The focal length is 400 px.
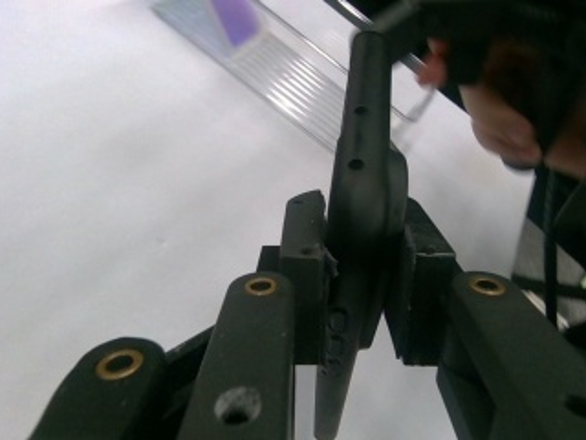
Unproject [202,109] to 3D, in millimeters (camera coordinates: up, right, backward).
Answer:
(89, -72, -319)

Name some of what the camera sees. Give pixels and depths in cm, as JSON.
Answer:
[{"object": "case", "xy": [363, 165], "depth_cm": 8.8}]

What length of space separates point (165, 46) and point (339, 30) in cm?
22.5

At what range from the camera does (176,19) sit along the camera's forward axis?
0.36 metres

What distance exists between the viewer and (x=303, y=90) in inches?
15.05

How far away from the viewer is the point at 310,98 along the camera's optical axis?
38.1cm

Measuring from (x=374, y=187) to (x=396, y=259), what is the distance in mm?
17

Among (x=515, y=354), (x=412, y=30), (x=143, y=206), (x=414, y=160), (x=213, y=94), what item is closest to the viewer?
(x=515, y=354)

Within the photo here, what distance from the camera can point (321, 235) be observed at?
0.09m

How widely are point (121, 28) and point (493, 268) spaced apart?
388 millimetres

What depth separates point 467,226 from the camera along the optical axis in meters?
0.38

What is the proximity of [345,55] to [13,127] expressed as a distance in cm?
33.1

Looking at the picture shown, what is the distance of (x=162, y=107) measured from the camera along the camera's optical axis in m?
0.30

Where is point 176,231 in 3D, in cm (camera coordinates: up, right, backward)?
(-0.8, -7.4, -25.6)

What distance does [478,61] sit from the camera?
0.617 feet

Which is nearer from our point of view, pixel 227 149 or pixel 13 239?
pixel 13 239

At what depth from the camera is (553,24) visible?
0.16 meters

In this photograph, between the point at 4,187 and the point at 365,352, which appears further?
the point at 365,352
